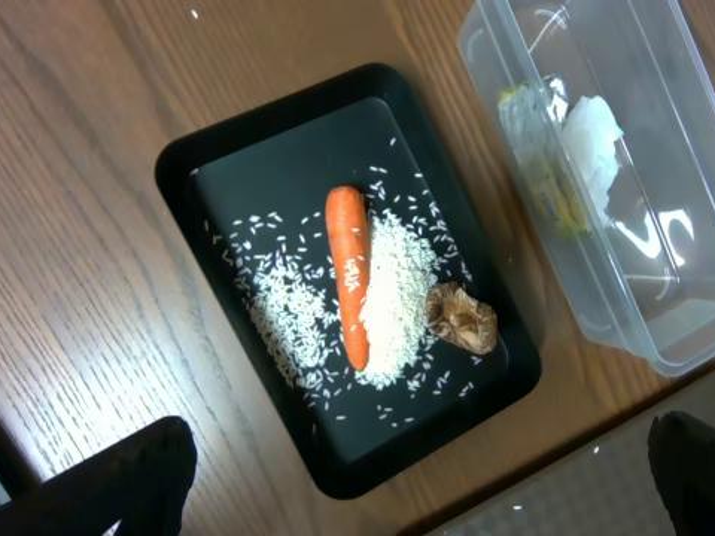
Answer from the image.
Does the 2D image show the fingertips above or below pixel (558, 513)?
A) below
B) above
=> B) above
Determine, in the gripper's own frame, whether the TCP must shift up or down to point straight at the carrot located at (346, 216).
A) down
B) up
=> A) down
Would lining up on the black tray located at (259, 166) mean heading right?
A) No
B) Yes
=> A) No
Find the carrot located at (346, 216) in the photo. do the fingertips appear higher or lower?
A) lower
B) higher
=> A) lower
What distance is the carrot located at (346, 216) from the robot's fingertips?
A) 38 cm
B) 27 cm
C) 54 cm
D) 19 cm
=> B) 27 cm
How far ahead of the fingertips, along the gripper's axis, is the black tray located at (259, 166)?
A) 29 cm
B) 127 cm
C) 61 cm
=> A) 29 cm
